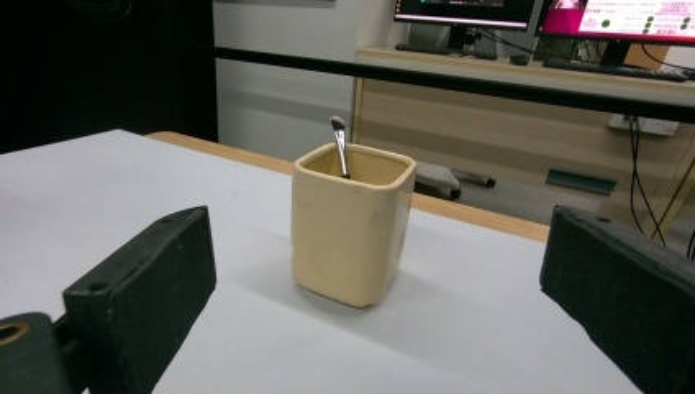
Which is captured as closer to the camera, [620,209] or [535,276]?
[535,276]

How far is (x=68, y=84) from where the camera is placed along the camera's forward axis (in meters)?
1.244

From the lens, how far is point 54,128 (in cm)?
124.0

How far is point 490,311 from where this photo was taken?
0.289 meters

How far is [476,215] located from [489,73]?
92.6cm

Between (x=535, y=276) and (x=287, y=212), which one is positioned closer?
(x=535, y=276)

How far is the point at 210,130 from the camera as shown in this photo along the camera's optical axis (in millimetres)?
1684

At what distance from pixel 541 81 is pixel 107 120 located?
5.252 feet

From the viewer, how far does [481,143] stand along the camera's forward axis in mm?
1395

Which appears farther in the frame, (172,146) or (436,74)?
(436,74)

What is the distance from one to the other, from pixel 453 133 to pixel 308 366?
1.332 metres

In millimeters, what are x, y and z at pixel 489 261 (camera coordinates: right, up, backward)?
(142, -65, -355)

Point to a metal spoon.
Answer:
[340, 146]

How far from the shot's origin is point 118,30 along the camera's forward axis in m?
1.343

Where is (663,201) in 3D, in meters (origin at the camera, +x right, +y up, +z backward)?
(1.049, -0.015, -1.173)

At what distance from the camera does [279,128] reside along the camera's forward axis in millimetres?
1746

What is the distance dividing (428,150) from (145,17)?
1.254 metres

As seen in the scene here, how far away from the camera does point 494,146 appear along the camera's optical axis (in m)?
1.376
